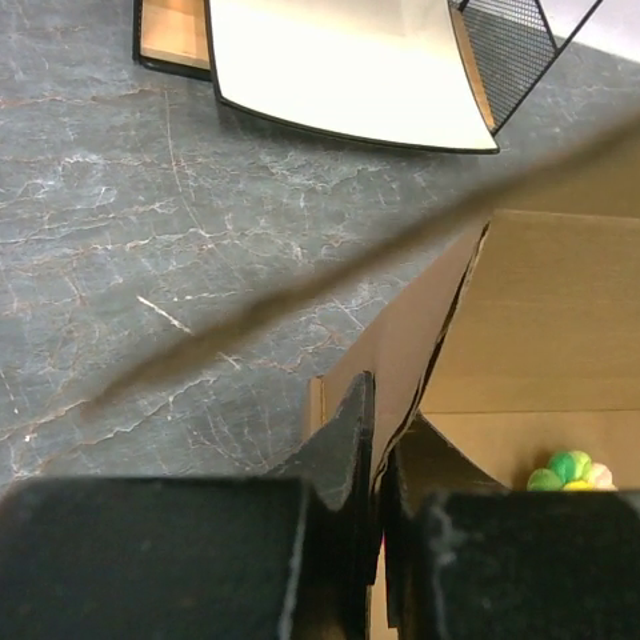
does the gripper need to shift right to line up with the rainbow plush flower located at (570, 472) -> Yes
Does the TCP fall short of the rainbow plush flower located at (570, 472) after 0.016 m along its heading? -> Yes
